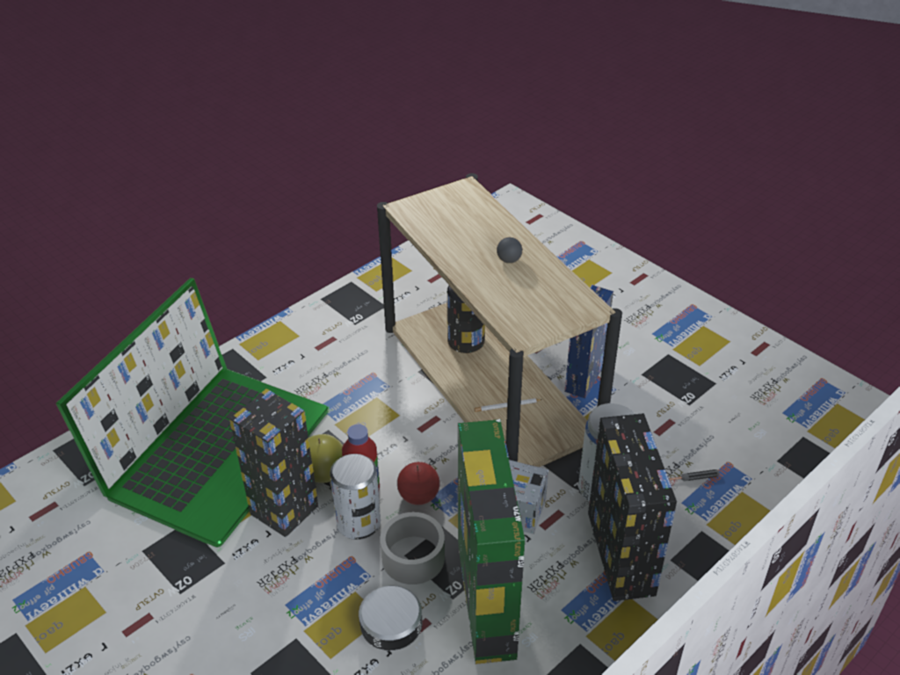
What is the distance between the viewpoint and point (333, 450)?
1.575 metres

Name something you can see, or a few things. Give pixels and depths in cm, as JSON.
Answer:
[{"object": "can", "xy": [355, 496], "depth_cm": 145.8}, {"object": "box", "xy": [275, 461], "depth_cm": 142.7}]

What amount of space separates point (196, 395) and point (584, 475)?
65.6cm

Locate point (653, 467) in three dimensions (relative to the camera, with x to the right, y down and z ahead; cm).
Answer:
(26.5, 16.9, 135.4)

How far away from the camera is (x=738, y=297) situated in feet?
9.539

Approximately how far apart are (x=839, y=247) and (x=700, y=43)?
52.25 inches

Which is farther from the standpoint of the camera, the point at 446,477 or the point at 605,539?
the point at 446,477

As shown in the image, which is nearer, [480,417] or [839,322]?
[480,417]

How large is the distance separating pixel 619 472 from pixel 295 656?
49.6 centimetres

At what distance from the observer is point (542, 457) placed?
1626 mm

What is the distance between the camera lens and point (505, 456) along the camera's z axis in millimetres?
1300

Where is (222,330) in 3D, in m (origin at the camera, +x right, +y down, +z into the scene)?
(-0.618, -0.020, 2.823)

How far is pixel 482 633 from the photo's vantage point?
1.327 metres

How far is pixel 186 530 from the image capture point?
1.530 m

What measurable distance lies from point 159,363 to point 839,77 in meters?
3.080

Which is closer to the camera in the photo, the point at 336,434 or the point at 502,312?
the point at 502,312

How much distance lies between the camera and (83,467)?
1638mm

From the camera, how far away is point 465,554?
4.571ft
